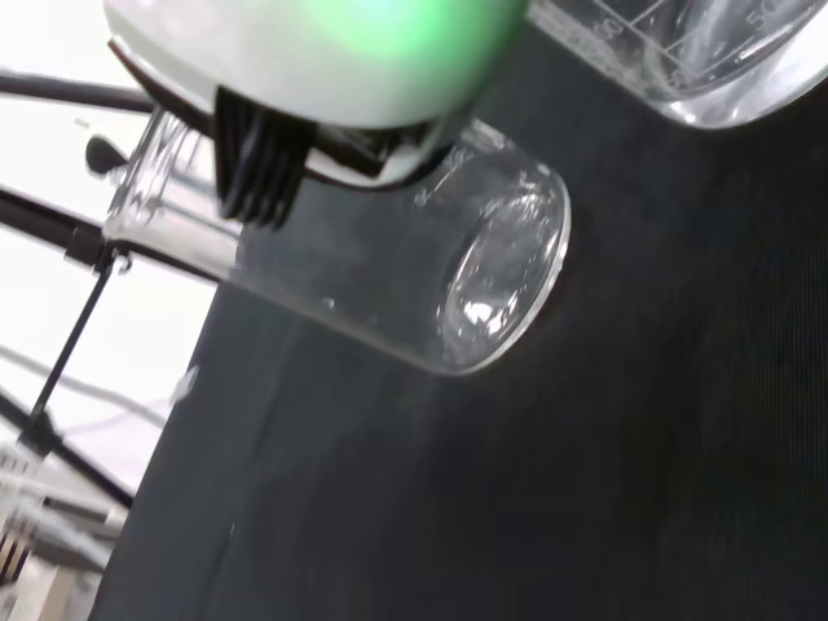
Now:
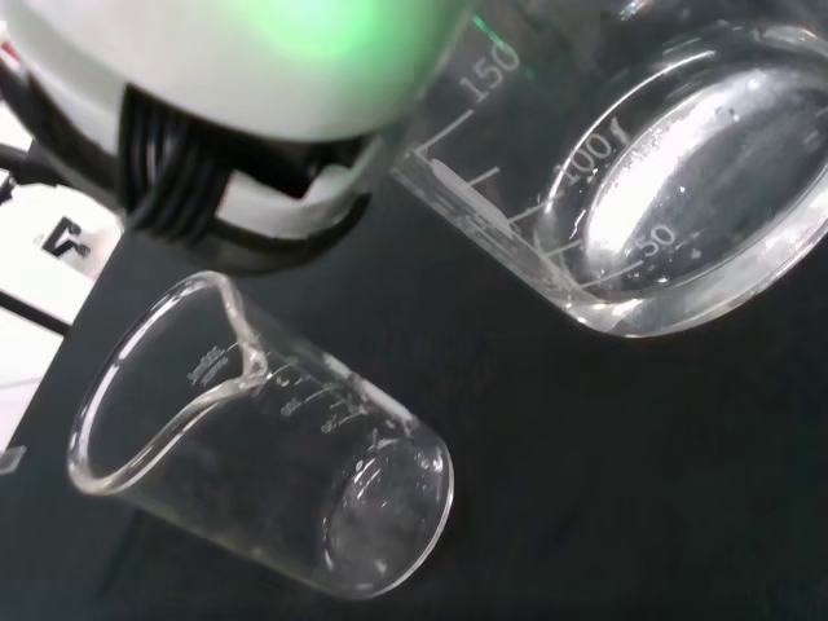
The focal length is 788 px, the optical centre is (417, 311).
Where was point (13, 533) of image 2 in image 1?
[190, 437]
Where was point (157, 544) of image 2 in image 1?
[296, 398]
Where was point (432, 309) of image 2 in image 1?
[539, 62]
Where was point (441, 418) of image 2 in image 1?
[554, 159]
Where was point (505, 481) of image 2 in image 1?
[629, 184]
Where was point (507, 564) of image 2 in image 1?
[637, 267]
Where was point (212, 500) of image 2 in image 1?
[268, 244]
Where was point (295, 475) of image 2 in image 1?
[375, 229]
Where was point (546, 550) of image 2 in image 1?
[685, 231]
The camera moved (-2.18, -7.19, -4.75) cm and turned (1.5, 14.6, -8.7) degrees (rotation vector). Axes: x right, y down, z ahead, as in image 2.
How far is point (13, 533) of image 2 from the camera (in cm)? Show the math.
Same point in image 1: (190, 437)
Lens distortion: small
With the camera's turn undone = (190, 437) rotated by (-1.5, -14.6, 8.7) degrees = (-73, 418)
Disparity in y = 418 - 533 = -115 px
Pixels from centre = 418 - 311 = 107 px
Depth = (focal length · move down - pixels from centre · move ahead) / disparity = (788 · (-7.19) - 107 · (-4.75)) / (-115) = (-5665.72 - (-508.25)) / (-115) = -5157.47 / (-115) = 44.8 cm
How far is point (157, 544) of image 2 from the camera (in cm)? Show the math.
Same point in image 1: (296, 398)
Lens distortion: small
With the camera's turn undone = (296, 398) rotated by (-1.5, -14.6, 8.7) degrees = (62, 390)
Disparity in y = 390 - 544 = -154 px
Pixels from centre = 390 - 311 = 79 px
Depth = (focal length · move down - pixels from centre · move ahead) / disparity = (788 · (-7.19) - 79 · (-4.75)) / (-154) = (-5665.72 - (-375.25)) / (-154) = -5290.47 / (-154) = 34.4 cm
